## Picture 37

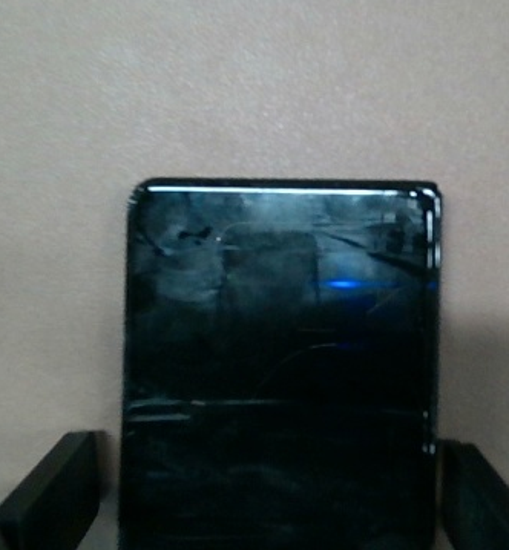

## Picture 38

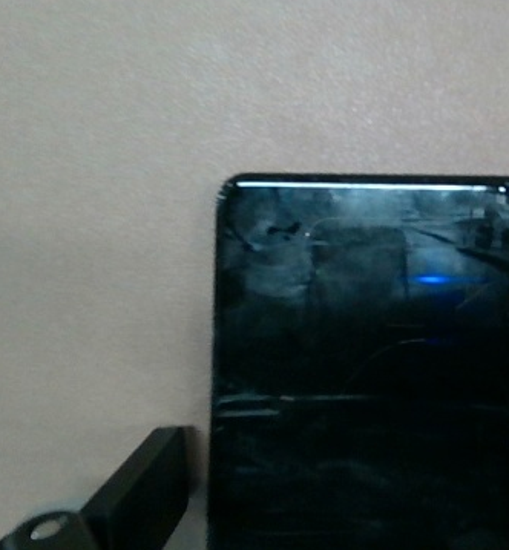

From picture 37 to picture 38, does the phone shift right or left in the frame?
right
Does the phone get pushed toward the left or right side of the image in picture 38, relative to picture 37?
right
